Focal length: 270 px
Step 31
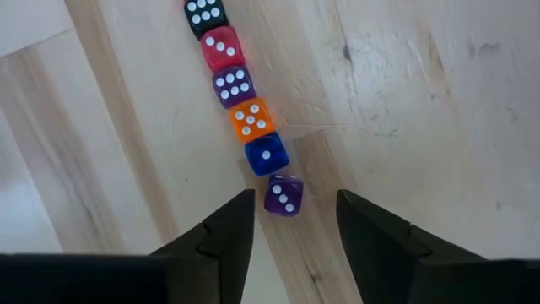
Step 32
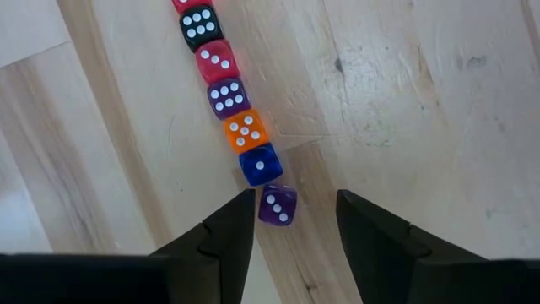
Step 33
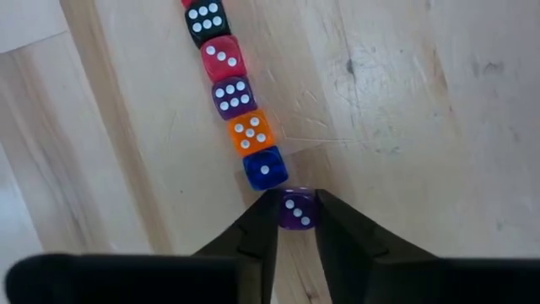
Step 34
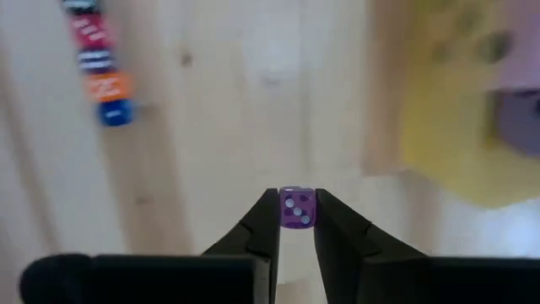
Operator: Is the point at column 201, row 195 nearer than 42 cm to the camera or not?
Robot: Yes.
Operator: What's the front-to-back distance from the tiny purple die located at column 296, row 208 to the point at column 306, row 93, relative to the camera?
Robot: About 8.9 cm.
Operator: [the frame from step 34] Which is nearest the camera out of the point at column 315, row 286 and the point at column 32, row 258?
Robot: The point at column 32, row 258.
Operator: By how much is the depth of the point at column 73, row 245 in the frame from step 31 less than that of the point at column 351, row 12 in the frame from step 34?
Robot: 6.4 cm.
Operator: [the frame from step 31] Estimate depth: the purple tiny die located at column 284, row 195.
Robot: About 10.5 cm.
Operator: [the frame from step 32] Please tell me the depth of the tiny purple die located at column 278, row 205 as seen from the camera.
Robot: About 10.7 cm.
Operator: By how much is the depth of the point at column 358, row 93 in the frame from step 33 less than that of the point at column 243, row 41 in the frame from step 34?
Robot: 6.4 cm.
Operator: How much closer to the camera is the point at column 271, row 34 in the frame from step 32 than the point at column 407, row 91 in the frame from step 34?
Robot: 10.1 cm.
